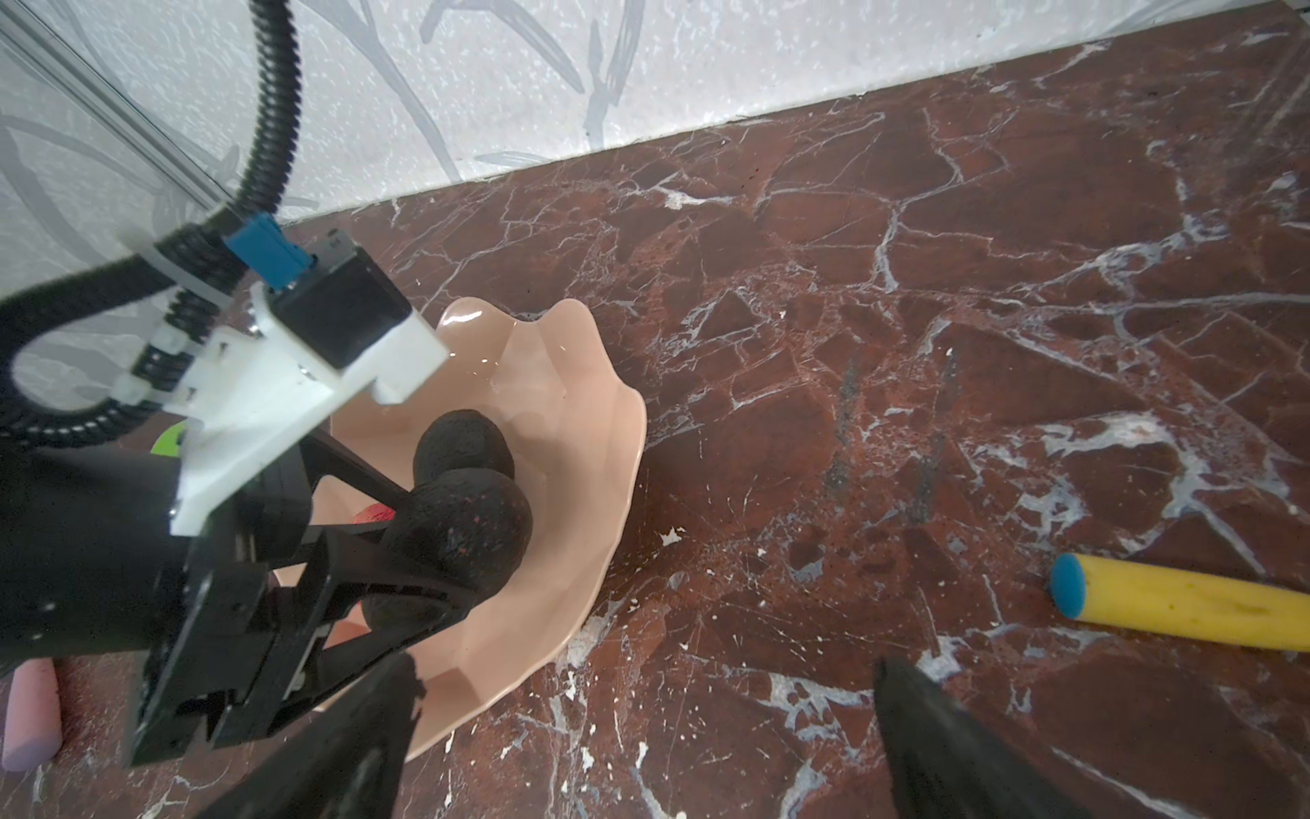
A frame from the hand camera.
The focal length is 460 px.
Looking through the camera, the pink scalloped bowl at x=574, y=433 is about 306 millimetres away.
